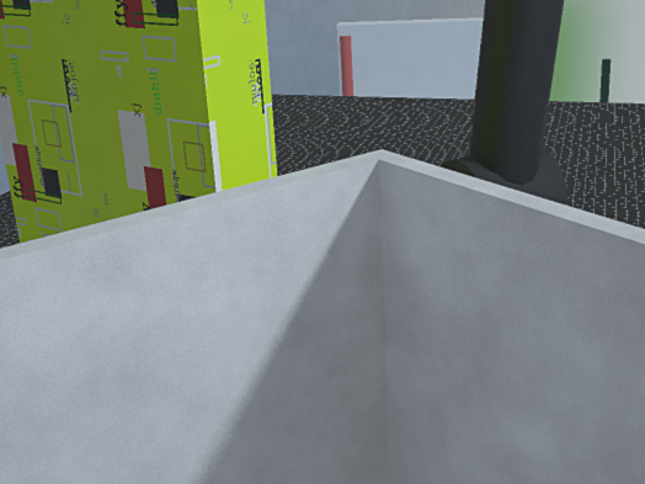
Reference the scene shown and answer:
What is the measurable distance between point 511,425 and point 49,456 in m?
0.17

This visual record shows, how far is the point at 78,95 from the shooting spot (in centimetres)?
53.0

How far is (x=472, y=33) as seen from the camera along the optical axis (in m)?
2.10

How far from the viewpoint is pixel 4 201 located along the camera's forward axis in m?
1.03

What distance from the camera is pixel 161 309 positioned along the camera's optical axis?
312mm

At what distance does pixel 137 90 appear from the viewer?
1.638ft

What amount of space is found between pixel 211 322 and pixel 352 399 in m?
0.09

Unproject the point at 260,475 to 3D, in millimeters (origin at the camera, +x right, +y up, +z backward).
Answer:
(-25, -96, -362)

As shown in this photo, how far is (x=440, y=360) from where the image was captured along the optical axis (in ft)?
1.16

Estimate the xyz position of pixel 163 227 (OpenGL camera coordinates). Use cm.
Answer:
(-5.5, 0.5, -30.3)

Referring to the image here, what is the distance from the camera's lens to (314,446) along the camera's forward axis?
37.6 centimetres

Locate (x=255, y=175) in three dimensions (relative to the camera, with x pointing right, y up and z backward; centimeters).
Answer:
(-4.0, 4.0, -51.7)

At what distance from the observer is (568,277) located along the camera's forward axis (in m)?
0.28

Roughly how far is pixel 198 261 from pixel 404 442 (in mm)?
140

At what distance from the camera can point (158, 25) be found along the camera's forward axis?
47.3 centimetres
